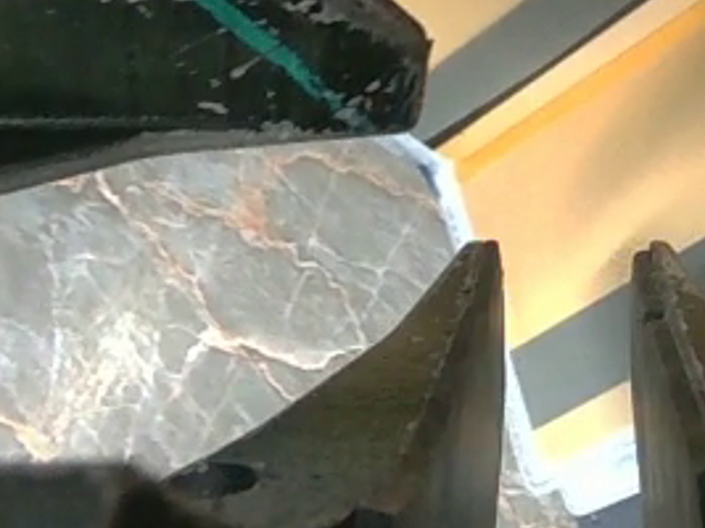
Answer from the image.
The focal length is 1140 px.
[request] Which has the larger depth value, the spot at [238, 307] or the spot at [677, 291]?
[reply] The spot at [238, 307].
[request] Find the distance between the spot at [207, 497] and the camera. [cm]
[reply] Close to 7.4 cm.
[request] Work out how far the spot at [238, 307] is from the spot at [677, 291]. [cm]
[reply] That's roughly 13.0 cm.
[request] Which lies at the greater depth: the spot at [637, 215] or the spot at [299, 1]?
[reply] The more distant is the spot at [637, 215].
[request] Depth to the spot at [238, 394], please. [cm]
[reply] 23.9 cm from the camera.
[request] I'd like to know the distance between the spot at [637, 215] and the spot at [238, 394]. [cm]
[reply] Best guess: 10.4 cm.
